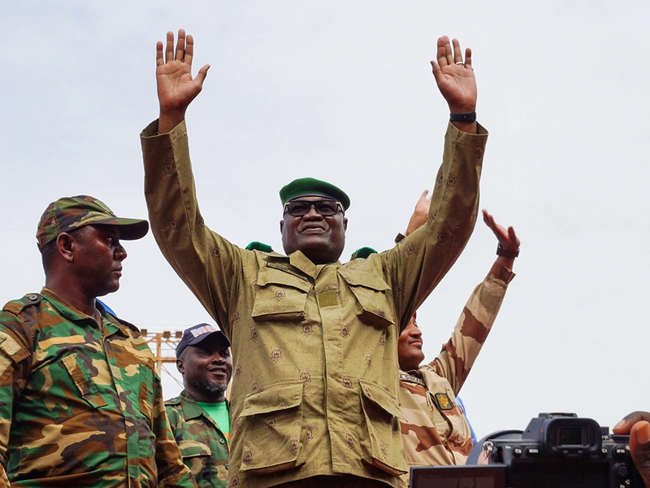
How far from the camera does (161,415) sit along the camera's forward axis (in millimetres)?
4328

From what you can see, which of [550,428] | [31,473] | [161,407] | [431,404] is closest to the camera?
[550,428]

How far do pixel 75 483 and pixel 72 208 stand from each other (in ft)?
4.31

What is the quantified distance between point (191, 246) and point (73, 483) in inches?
42.2

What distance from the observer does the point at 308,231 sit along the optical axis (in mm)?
4398

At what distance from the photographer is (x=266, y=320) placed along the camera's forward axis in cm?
401

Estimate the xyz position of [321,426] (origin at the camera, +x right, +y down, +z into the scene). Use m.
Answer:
(-0.01, 0.72, 3.72)

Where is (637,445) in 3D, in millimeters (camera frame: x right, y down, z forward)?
(824, 530, 2481)

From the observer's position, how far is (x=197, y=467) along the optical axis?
18.7 ft

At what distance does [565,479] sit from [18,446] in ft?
7.18

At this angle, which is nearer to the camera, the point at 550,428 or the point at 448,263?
the point at 550,428

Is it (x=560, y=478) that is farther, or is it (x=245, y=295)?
(x=245, y=295)

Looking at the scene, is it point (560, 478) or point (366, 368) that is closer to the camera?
point (560, 478)

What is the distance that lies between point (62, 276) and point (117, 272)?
0.81 feet

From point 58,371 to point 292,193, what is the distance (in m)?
1.38

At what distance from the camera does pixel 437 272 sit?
4186mm

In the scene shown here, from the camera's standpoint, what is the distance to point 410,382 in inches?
221

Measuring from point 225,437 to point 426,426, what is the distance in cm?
141

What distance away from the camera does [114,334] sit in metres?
4.27

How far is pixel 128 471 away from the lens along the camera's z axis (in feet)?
12.5

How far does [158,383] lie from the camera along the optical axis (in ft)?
14.3

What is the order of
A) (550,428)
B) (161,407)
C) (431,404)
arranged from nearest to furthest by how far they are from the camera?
(550,428)
(161,407)
(431,404)

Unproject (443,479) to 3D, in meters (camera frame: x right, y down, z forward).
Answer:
(0.30, 0.59, 2.36)
